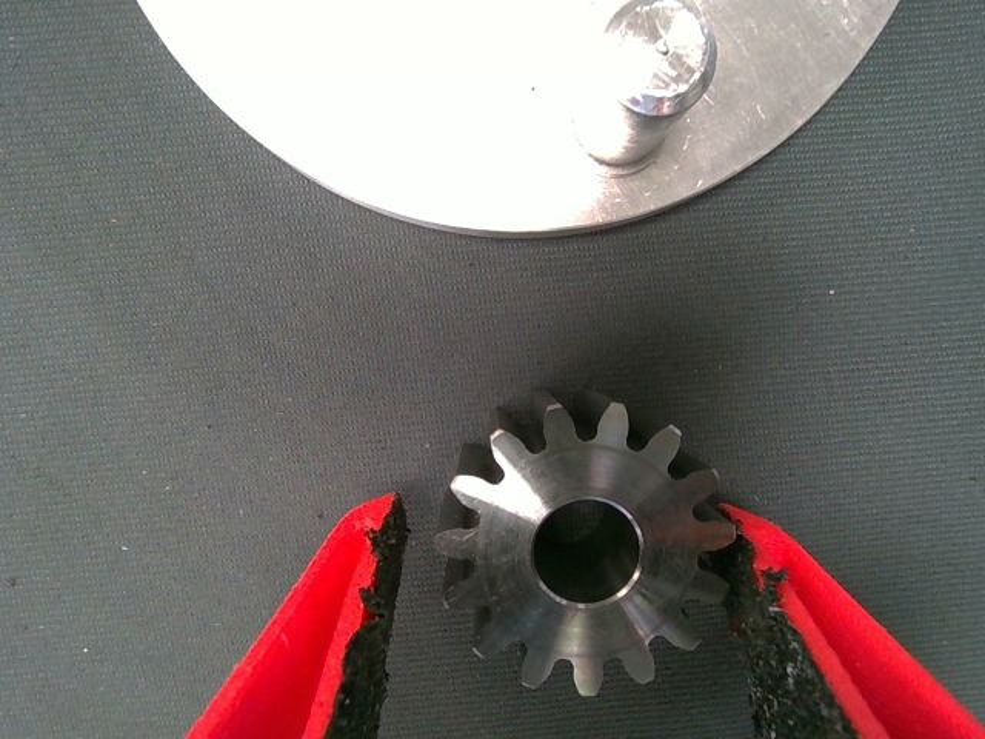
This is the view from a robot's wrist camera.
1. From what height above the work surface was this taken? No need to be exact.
Approx. 4 inches
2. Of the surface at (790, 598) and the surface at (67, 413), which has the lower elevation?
The surface at (67, 413)
